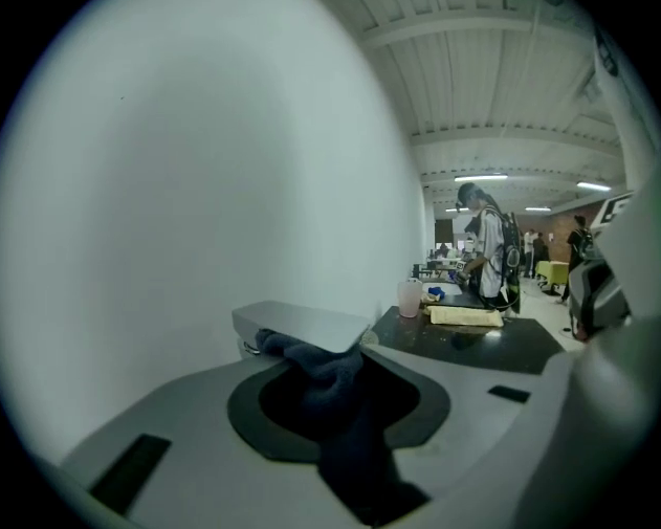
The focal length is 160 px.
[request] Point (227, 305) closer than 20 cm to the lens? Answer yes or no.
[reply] Yes.
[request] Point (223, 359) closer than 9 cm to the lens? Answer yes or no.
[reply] No.
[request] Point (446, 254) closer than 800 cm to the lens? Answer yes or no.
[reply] Yes.
